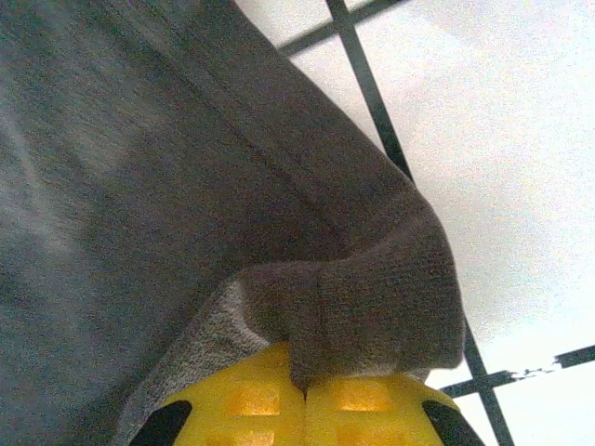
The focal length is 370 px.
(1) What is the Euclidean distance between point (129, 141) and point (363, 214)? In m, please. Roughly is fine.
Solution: 0.07 metres
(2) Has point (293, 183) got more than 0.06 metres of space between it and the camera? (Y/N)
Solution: Y
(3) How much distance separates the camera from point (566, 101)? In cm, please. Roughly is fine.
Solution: 8 centimetres
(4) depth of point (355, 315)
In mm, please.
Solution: 85 millimetres
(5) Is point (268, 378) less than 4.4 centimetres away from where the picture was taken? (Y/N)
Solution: N
